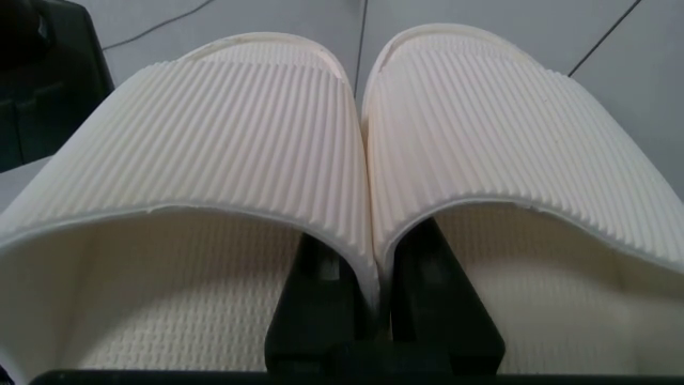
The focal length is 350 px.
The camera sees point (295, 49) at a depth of 16.4 centimeters.
